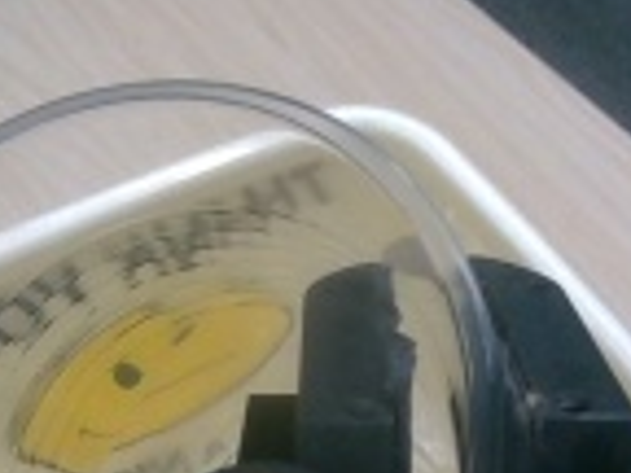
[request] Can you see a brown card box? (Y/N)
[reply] N
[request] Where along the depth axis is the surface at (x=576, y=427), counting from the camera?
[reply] 76 millimetres
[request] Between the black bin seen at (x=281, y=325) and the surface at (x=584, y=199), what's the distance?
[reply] This image doesn't seem to have a black bin in it.
